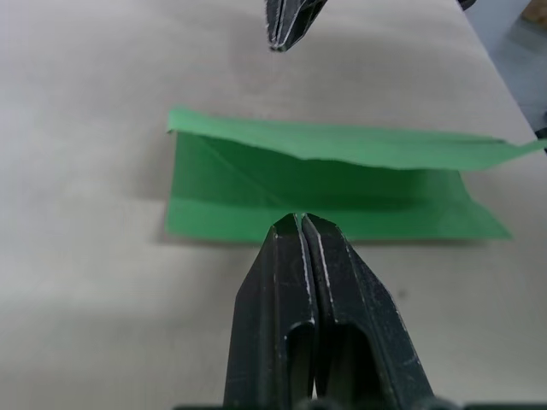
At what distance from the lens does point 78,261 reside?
4.94 inches

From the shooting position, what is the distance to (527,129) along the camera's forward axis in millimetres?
226

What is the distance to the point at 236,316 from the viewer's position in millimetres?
63

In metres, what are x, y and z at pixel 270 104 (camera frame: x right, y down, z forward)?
(-0.002, -0.058, 0.195)

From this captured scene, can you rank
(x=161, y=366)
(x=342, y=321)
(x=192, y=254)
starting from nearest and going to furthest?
(x=342, y=321) → (x=161, y=366) → (x=192, y=254)

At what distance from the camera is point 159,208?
0.142 m

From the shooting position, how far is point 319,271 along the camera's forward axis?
67 millimetres

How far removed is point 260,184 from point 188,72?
0.094 m

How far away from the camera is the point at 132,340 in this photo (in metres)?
0.114

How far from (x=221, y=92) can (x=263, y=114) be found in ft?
0.093

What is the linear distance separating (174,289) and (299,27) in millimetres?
121

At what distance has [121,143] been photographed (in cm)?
16.0

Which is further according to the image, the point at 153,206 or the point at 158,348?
the point at 153,206

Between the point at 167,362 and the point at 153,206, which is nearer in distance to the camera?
the point at 167,362

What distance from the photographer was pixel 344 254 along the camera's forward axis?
0.234 ft

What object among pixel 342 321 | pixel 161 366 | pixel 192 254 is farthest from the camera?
pixel 192 254

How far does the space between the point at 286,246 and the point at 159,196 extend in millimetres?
91

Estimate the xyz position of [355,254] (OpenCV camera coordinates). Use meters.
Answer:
(0.018, 0.011, 0.072)

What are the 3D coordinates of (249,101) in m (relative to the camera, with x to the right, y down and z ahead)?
(-0.014, -0.059, 0.193)

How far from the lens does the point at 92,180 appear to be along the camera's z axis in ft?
0.480

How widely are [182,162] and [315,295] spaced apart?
0.361ft

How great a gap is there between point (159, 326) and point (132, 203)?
0.053 metres

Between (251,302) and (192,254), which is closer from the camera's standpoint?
(251,302)
